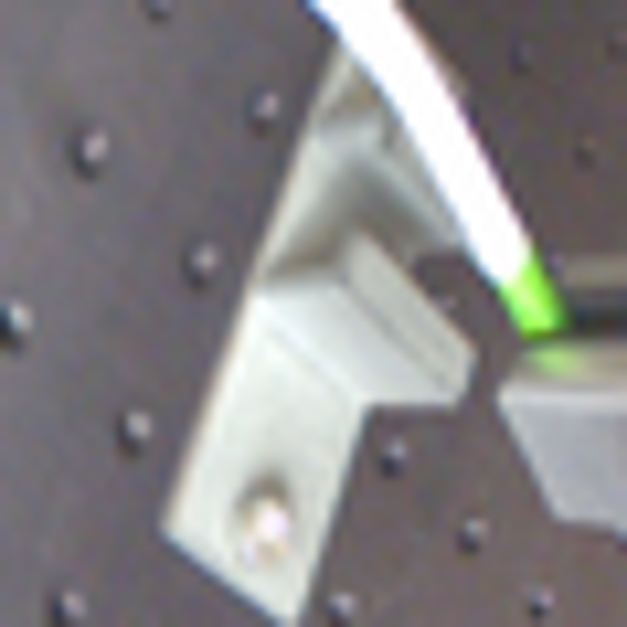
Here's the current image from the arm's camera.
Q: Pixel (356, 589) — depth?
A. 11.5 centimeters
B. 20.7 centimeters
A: B.
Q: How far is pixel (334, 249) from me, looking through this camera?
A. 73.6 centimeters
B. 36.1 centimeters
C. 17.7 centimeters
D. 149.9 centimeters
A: C.
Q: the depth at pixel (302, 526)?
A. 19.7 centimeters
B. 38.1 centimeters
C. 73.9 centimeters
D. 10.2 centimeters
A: A.
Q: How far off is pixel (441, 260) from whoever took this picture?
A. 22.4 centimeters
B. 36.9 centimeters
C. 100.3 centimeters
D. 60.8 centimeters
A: A.
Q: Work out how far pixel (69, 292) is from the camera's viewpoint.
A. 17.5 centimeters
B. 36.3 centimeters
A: A.
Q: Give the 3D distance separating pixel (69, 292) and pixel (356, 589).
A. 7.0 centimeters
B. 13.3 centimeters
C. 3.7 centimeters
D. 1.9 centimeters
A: A.
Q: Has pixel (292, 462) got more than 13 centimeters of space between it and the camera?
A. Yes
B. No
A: A.
